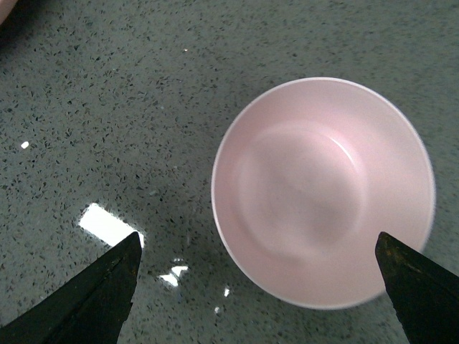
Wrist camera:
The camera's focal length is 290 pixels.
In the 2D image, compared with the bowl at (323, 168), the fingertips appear lower.
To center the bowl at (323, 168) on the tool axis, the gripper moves 5.4 cm right and 2.2 cm down.
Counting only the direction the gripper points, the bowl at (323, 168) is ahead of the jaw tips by 9.3 cm.
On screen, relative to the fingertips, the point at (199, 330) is lower.
